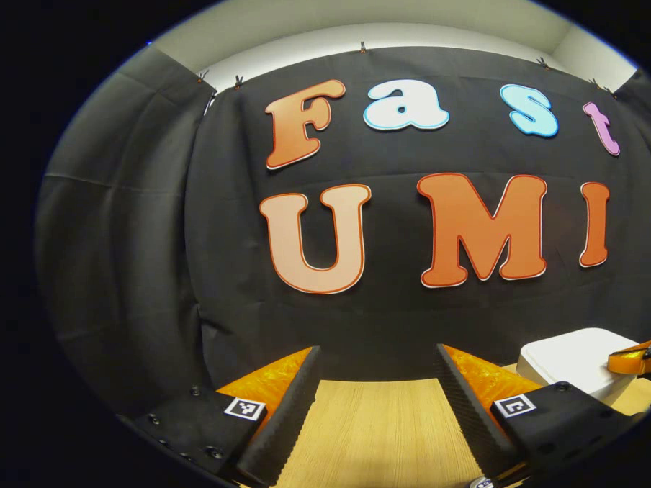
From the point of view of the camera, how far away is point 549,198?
0.38 meters

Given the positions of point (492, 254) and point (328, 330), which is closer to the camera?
point (492, 254)

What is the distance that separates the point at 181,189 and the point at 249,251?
359 millimetres

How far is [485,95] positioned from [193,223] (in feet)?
3.24

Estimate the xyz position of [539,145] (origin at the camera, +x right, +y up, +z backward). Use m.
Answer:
(0.566, 0.329, -0.372)

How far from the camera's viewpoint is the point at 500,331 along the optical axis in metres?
0.43

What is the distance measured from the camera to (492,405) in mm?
49

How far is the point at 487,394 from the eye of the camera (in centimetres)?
5.9

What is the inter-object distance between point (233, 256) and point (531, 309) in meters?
0.86

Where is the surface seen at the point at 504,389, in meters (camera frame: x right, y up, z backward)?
(0.074, -0.074, -0.058)

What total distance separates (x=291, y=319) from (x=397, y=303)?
0.29m

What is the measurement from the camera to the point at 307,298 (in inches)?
23.17

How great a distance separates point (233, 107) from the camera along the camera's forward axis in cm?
68.9

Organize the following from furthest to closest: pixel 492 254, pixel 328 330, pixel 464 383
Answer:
1. pixel 328 330
2. pixel 492 254
3. pixel 464 383

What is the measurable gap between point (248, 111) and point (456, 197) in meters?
0.75

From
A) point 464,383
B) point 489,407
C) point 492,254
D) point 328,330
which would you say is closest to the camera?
point 489,407

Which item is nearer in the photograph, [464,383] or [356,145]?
[464,383]

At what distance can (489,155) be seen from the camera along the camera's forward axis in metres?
0.43

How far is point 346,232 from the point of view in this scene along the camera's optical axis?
0.55 meters

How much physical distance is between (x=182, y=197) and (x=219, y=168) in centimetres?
16.6

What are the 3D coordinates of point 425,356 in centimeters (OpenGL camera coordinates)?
(25.2, -34.5, -50.2)

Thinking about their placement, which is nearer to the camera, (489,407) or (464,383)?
(489,407)

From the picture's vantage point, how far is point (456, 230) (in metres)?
0.46
